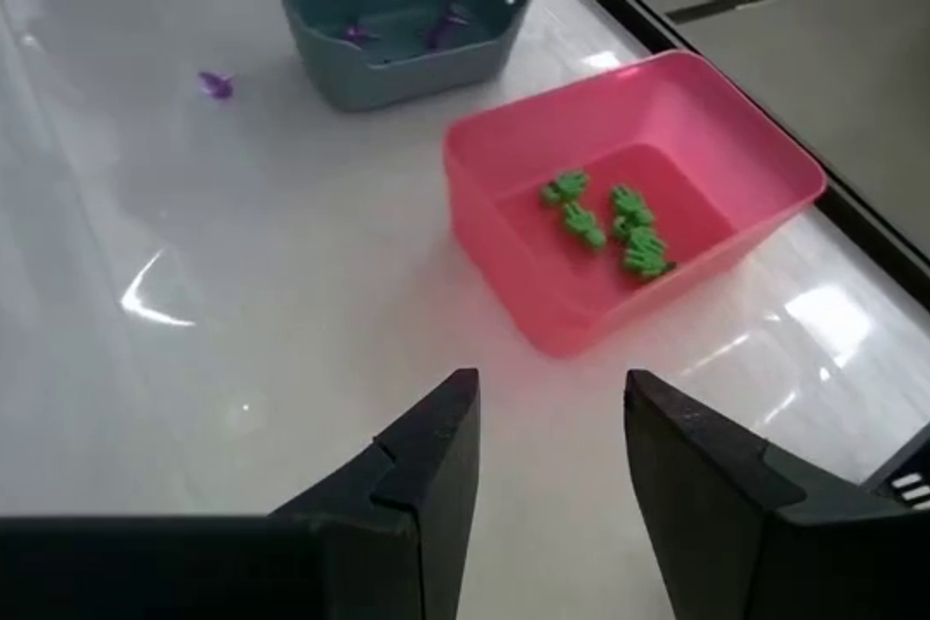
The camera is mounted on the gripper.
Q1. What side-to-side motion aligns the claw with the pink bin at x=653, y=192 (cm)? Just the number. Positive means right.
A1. 8.2

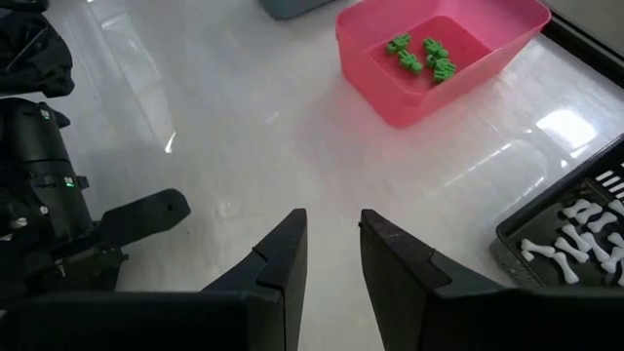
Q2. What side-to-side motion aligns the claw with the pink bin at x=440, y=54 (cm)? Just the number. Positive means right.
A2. 13.5

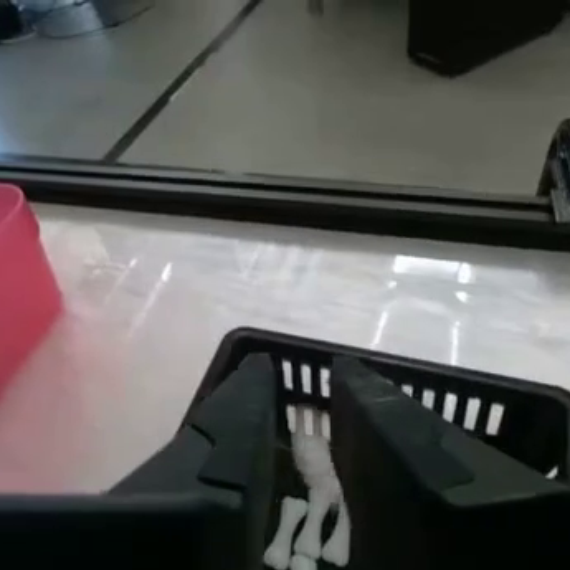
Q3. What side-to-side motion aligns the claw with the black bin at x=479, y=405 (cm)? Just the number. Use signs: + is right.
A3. 6.1

